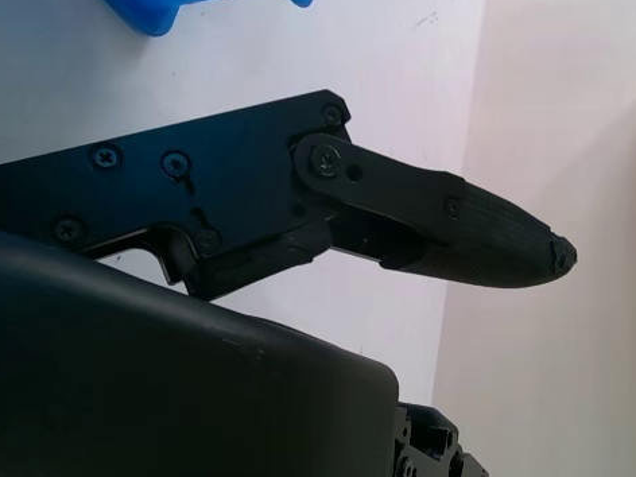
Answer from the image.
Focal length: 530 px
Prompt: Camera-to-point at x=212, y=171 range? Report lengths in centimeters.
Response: 8.5 centimetres

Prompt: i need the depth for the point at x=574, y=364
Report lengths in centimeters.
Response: 64.1 centimetres

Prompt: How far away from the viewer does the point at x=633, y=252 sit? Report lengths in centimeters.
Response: 65.7 centimetres

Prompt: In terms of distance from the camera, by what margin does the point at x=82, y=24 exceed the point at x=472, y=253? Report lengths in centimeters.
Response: 9.2 centimetres

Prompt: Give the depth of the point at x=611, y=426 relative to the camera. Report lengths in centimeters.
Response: 59.2 centimetres

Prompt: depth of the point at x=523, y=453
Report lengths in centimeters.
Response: 62.7 centimetres

